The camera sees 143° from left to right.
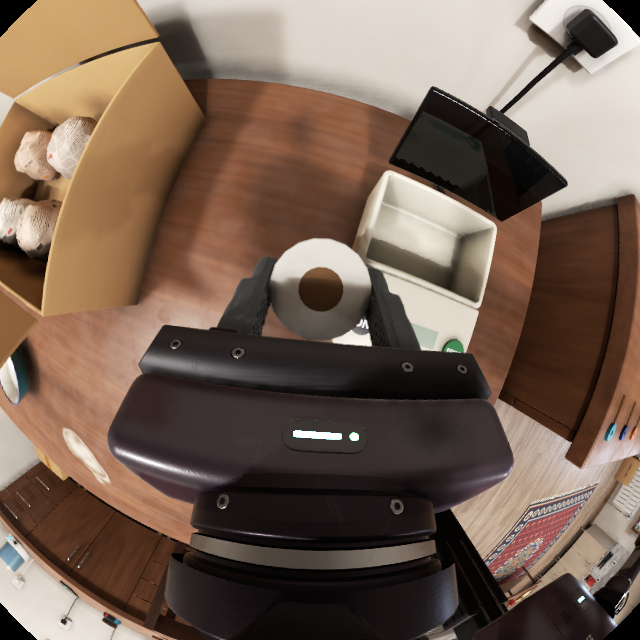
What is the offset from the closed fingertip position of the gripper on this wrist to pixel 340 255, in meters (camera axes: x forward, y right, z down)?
(-0.027, 0.011, -0.006)

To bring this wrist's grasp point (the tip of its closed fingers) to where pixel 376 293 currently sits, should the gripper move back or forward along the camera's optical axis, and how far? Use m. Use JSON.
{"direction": "back", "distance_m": 0.029}

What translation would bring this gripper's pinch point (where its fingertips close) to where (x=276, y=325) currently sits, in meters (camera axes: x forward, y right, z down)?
(0.137, -0.051, 0.034)

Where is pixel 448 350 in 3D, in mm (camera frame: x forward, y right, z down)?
(228, 125, 30)

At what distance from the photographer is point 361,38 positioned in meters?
0.17

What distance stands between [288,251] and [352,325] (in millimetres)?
53

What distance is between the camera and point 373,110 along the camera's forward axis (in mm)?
271

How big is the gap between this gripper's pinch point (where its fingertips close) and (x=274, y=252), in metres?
0.15

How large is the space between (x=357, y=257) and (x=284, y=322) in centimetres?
5.3

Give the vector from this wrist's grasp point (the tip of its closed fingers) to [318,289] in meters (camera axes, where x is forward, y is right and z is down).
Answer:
(-0.026, -0.001, 0.012)

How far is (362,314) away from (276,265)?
53 mm

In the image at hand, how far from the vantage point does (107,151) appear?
5.48 inches

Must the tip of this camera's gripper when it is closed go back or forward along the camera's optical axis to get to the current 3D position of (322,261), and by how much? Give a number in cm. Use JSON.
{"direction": "back", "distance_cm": 2.7}

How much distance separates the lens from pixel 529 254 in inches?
11.94

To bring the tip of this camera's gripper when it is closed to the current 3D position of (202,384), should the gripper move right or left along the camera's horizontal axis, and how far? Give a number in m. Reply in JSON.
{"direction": "left", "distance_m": 0.031}

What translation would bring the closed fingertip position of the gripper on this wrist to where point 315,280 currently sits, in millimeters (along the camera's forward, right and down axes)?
(-27, -3, 7)

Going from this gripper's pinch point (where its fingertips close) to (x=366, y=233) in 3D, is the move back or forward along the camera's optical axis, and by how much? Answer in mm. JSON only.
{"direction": "forward", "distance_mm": 57}

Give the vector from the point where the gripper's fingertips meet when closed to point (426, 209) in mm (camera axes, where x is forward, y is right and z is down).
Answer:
(96, 121, -98)

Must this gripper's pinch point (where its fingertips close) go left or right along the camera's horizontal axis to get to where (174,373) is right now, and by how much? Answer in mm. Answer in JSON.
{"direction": "left", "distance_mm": 41}

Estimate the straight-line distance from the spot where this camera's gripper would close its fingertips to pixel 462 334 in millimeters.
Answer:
166
